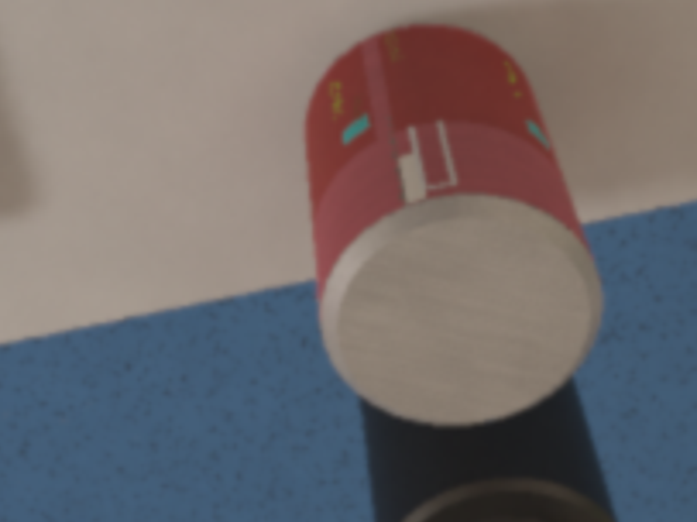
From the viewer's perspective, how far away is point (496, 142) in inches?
17.30

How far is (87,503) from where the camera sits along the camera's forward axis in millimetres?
1596

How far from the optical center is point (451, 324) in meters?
0.43

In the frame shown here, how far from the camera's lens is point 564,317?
1.414ft

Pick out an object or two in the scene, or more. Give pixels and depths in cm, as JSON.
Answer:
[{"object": "can", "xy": [444, 228], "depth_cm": 41.3}]

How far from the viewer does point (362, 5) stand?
1.630 feet

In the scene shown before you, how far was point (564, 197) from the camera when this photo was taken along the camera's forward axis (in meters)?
0.44
